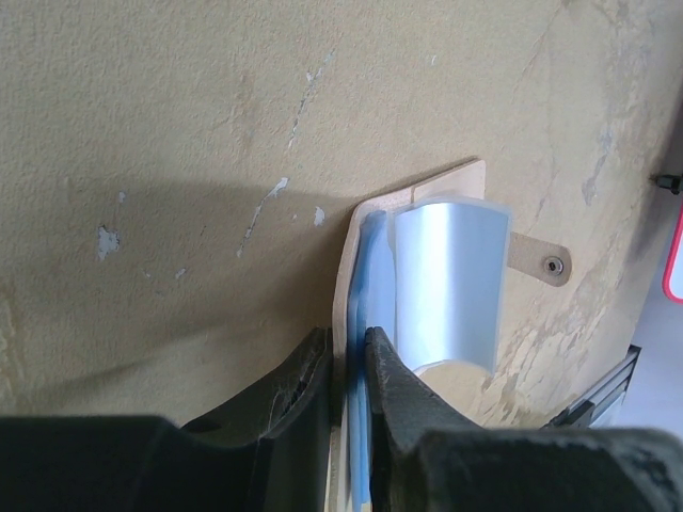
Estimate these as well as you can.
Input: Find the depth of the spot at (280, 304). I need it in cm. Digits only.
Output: 17
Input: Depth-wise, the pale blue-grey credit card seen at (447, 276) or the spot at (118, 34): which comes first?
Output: spot at (118, 34)
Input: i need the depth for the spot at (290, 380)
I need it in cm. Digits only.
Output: 10
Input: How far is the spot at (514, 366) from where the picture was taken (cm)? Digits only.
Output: 35
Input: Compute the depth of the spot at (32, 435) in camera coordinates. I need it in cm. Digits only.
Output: 3
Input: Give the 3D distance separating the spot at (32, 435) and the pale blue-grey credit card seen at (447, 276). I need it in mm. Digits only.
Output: 185
